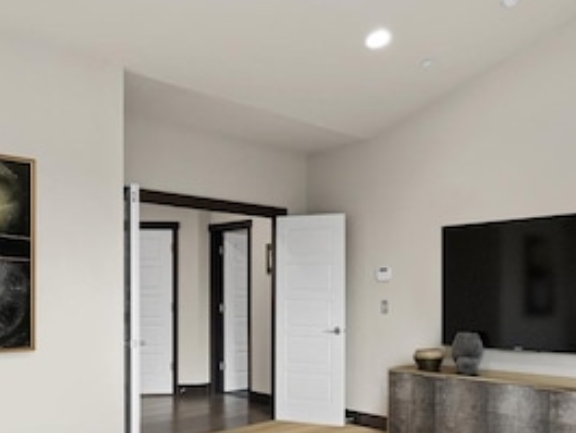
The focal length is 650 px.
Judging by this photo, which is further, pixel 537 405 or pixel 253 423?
pixel 253 423

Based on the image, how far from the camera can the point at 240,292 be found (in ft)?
26.1

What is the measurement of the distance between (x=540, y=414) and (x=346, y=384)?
2.30 m

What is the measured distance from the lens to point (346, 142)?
19.9 feet

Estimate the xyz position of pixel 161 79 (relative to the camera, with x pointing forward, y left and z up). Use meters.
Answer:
(4.52, 0.74, 0.84)

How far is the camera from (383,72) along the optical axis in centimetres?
480

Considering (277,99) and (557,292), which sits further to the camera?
(277,99)

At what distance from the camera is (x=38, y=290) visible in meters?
3.96

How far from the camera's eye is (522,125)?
4652mm

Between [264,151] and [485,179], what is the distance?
2.15m

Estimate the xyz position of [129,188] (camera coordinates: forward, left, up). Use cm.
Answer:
(463, 98, 16)

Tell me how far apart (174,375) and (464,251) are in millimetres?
4348

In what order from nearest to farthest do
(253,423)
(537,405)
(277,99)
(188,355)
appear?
(537,405)
(277,99)
(253,423)
(188,355)

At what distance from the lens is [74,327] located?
4.07 meters

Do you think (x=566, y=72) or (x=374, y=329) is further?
(x=374, y=329)

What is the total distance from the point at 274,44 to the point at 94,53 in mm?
1024

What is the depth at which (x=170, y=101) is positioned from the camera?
4.97m

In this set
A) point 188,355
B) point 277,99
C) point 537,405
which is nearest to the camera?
point 537,405

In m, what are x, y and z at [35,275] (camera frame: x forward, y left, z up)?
(3.96, 1.34, -0.34)

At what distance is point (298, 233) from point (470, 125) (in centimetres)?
191

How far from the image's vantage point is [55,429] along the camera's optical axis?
3935 mm

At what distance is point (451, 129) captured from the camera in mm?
5188

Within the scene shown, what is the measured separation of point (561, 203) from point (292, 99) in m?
2.09
